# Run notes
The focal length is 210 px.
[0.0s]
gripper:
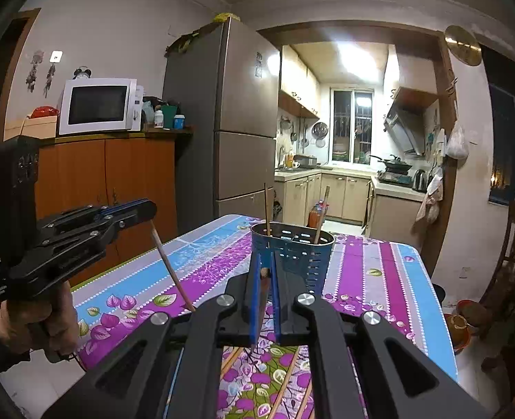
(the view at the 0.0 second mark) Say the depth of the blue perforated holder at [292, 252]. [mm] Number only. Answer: 346
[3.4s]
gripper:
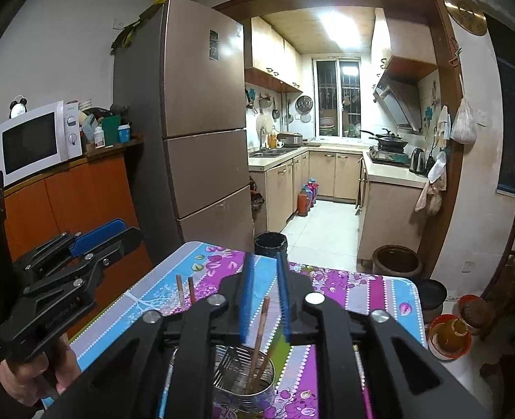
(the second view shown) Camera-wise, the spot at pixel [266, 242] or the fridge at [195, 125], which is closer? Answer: fridge at [195, 125]
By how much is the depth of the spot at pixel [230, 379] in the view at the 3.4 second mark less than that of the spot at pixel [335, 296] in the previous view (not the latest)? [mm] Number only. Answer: 125
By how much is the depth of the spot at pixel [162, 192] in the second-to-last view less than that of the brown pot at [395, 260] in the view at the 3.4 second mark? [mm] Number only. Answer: 272
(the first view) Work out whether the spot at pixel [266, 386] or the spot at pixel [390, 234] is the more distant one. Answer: spot at pixel [390, 234]
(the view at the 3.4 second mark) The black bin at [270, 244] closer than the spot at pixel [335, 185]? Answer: yes
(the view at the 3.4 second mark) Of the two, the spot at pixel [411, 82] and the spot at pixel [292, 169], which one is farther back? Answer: spot at pixel [292, 169]
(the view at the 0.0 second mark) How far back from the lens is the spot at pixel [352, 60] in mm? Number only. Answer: 2021
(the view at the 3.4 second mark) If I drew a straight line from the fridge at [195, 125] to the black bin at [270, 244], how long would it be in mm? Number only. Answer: 1148
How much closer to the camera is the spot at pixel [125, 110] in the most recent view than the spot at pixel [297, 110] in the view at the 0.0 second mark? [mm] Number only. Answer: 1978
